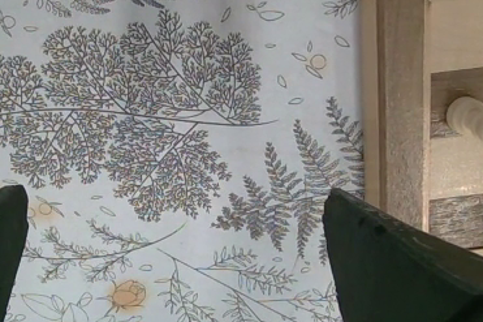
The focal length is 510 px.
[request] As seen from the wrist camera, should the board near (482,16) be pushed left or right so that it lines up with the gripper?
[reply] left
[request] in the photo, does the pale pawn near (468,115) have to go down or up to get to the board near (482,16)?
[reply] up
[request] Keeping the camera still, which direction would the pale pawn have to move to be centred left-to-right in the image? Answer left or right.
[reply] left
